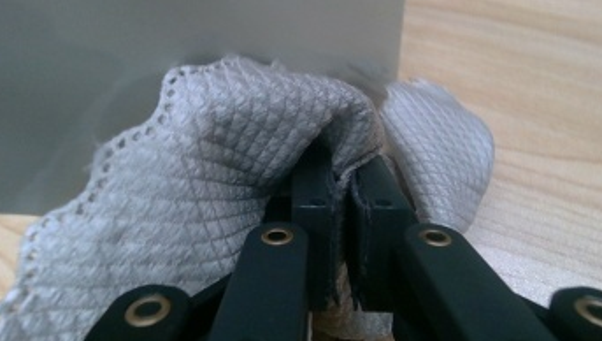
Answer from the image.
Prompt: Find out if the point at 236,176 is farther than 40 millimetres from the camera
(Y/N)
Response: Y

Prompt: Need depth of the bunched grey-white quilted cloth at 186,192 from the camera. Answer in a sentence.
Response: The estimated depth of the bunched grey-white quilted cloth at 186,192 from the camera is 88 millimetres.

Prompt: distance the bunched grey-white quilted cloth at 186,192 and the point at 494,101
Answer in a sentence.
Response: The distance from the bunched grey-white quilted cloth at 186,192 to the point at 494,101 is 130 millimetres.

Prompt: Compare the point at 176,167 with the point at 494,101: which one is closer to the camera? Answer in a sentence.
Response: Between the point at 176,167 and the point at 494,101, the one closer to the camera is the point at 176,167.

